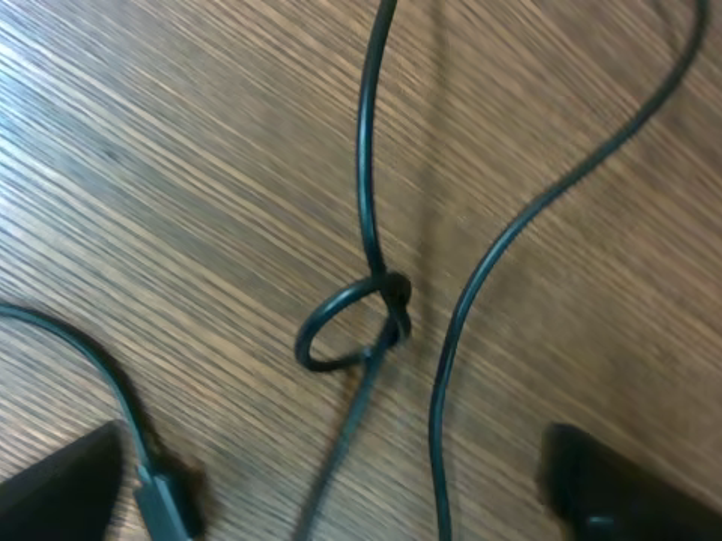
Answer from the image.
The plug seen at [169, 504] lies roughly 0.057 meters from the fingertips.
Measured left/right from the fingertips, the small knot seen at [391, 313] sits 0.012 meters right.
Moving straight along its axis, the tool tip reaches the level of the small knot seen at [391, 313] after 0.041 meters.
The TCP, moving up or down in the tool frame to center on the small knot seen at [391, 313], needs to go 0.007 meters up.
